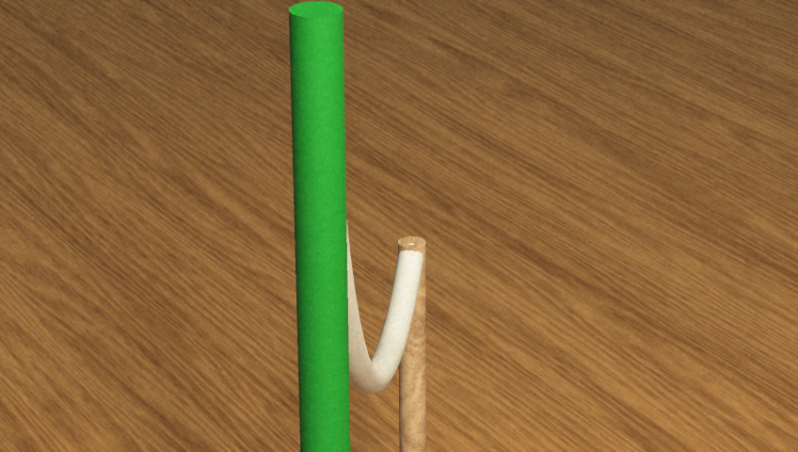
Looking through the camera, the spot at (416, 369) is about 1.09 metres away.
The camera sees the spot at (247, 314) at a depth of 1.44 metres.
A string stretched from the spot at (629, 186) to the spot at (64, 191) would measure 0.40 metres.
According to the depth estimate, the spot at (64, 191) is 1.63 metres from the camera.
